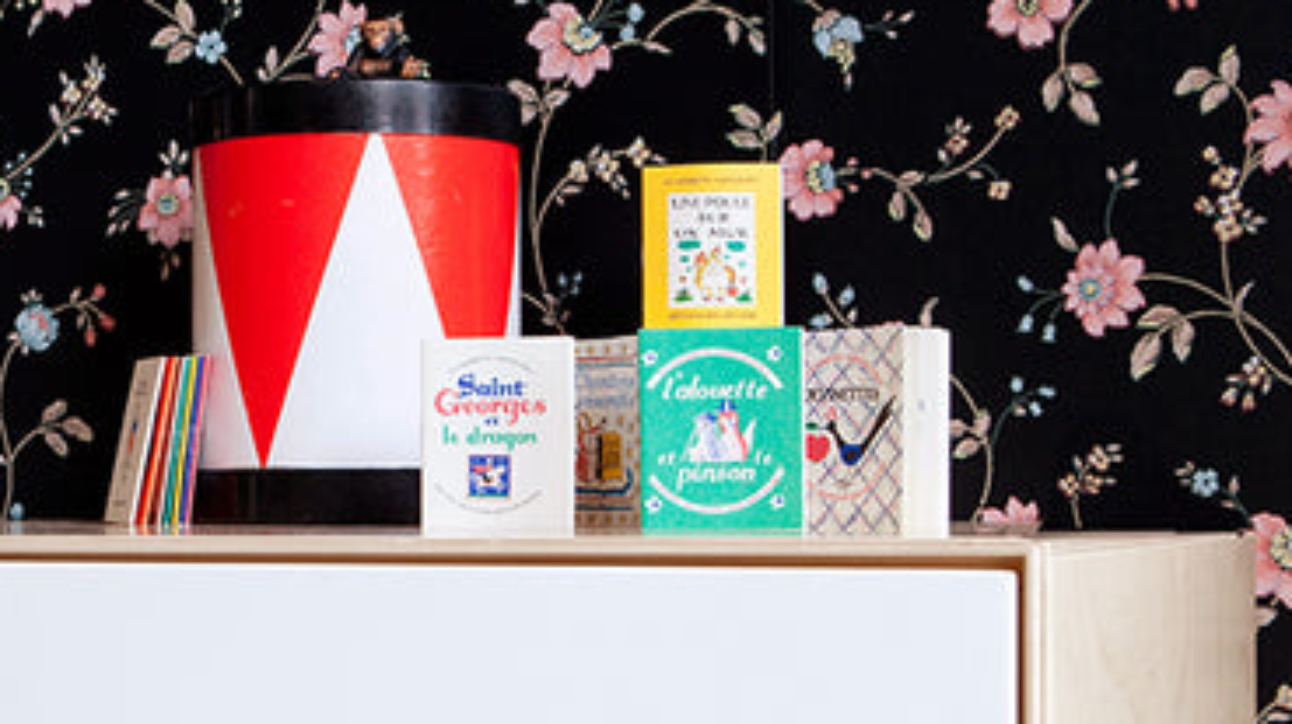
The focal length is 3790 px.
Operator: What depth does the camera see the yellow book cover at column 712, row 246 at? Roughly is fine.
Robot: 1.7 metres
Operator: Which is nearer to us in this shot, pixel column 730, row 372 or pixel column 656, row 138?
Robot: pixel column 730, row 372
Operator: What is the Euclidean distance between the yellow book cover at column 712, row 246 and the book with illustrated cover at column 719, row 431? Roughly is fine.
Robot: 0.1 metres
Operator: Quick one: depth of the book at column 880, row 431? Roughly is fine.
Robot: 1.7 metres
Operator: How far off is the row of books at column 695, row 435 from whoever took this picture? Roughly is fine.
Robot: 1.6 metres
